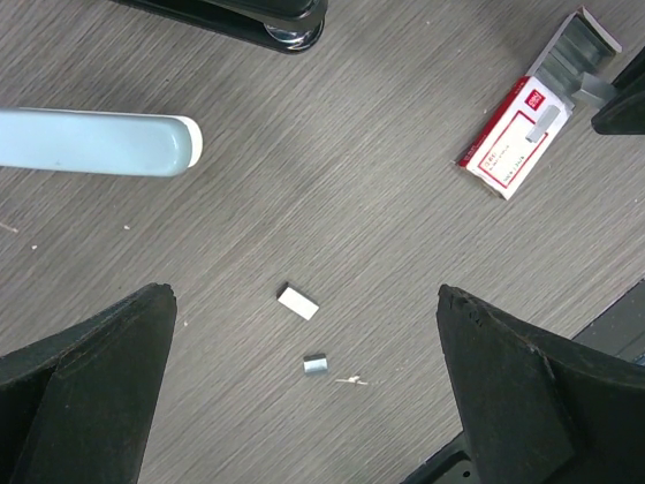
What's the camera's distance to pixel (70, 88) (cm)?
~25 centimeters
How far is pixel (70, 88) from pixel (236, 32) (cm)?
~10 centimeters
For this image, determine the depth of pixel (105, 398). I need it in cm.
~10 centimeters
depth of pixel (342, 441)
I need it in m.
~0.34 meters
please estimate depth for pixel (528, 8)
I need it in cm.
~27 centimeters
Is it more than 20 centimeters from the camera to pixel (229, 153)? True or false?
true
